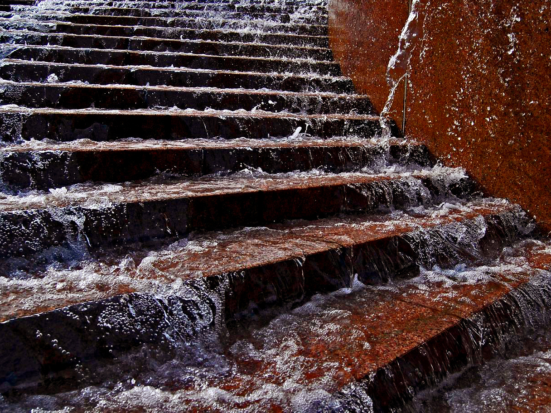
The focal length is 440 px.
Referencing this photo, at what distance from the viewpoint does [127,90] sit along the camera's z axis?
3901mm

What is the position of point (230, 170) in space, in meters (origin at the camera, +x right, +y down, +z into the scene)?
(-0.34, -0.28, 3.34)

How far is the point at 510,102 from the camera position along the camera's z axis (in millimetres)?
3450

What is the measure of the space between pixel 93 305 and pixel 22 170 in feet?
4.25

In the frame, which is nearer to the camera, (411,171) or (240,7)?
(411,171)

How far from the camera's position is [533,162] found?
3325 mm

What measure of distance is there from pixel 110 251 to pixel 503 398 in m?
2.00

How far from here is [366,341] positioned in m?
1.92

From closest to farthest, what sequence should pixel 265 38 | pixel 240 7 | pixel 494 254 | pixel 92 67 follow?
pixel 494 254 → pixel 92 67 → pixel 265 38 → pixel 240 7

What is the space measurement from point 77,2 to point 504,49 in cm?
768

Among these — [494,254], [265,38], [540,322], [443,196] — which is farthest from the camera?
[265,38]

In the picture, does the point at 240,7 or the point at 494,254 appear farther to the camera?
the point at 240,7

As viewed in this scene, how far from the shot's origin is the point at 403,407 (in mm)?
1758

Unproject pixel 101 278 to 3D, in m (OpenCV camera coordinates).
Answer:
(-0.78, 0.32, 1.99)

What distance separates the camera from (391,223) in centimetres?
293

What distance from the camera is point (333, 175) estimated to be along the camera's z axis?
3.52 metres

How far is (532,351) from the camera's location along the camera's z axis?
222 centimetres

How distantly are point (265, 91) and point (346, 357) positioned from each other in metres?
3.56

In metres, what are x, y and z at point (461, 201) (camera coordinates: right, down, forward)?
(1.59, -0.04, 3.68)

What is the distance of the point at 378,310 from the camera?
222 centimetres

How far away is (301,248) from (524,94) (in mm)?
2304

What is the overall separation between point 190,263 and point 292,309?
575 mm

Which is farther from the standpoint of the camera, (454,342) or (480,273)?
(480,273)
